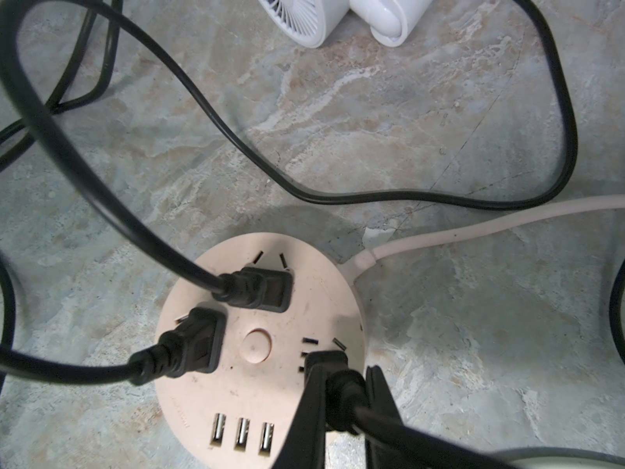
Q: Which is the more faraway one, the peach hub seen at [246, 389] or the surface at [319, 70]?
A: The surface at [319, 70].
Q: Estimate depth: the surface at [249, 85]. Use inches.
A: 7.6in.
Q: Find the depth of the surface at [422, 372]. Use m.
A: 0.146m.
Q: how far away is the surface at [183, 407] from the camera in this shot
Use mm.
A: 140mm.
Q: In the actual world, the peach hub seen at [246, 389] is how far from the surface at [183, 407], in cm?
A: 3.3cm.
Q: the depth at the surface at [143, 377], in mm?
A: 103mm.
